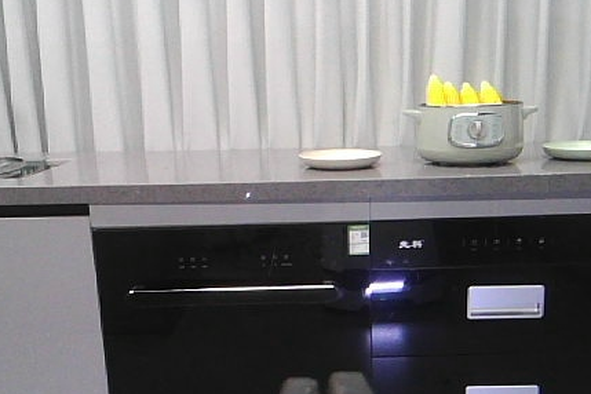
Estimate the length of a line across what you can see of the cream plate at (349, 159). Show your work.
Physical span ≈ 18.0 cm
Endpoints: (301, 159), (378, 159)
Apparent span = 378 − 301 = 77 px
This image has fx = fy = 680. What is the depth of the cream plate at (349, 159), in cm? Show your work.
Depth = focal length × physical span / apparent span = 680 × 18.0 / 77 = 159.0 cm
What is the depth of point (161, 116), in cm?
204.0
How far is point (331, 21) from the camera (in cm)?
191.5
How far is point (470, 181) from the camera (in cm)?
139.9
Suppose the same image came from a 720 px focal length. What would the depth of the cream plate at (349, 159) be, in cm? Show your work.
Depth = focal length × physical span / apparent span = 720 × 18.0 / 77 = 168.3 cm
